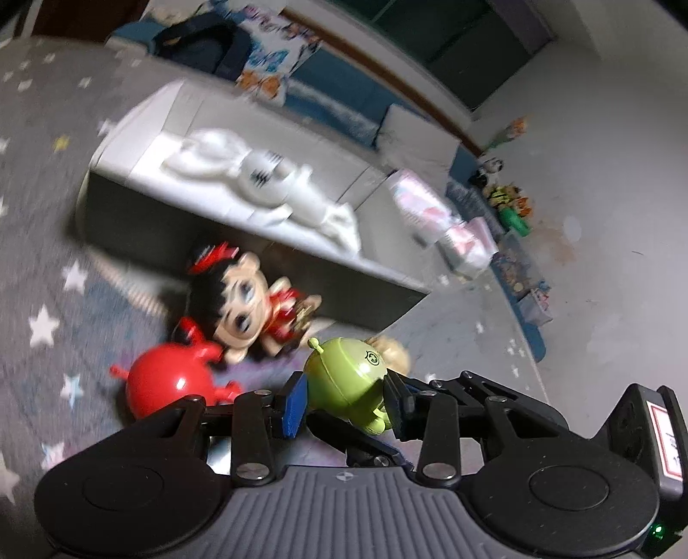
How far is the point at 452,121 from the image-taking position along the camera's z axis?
2.40m

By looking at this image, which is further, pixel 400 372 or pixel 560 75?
pixel 560 75

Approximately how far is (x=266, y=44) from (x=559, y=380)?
2.56 m

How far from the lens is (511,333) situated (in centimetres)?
57.8

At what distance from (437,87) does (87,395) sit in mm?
3012

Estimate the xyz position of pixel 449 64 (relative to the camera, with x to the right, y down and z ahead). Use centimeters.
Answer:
(93.6, -215.2, 218.5)

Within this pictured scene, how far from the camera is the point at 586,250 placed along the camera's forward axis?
1684mm

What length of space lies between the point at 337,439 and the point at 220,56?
1.34 meters

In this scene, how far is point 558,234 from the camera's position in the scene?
1.87m

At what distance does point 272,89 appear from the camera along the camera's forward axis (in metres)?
1.25

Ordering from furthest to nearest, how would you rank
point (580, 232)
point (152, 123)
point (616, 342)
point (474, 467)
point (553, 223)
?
point (553, 223) > point (580, 232) > point (616, 342) > point (474, 467) > point (152, 123)

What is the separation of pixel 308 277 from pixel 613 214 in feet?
7.55

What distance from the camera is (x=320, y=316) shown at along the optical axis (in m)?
0.28

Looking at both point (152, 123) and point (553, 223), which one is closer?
point (152, 123)

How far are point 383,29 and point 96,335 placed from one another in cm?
287.8

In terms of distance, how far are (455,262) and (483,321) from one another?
11.6 cm

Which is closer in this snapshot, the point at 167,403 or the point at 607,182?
the point at 167,403

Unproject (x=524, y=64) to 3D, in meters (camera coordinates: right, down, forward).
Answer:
(1.769, -2.361, 2.128)

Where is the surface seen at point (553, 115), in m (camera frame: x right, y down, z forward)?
(1.727, -1.569, 1.907)

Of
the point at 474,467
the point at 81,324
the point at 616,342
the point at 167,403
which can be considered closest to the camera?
the point at 167,403

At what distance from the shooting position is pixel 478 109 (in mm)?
2566

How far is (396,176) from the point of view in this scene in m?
0.50

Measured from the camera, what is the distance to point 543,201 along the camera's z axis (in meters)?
1.97
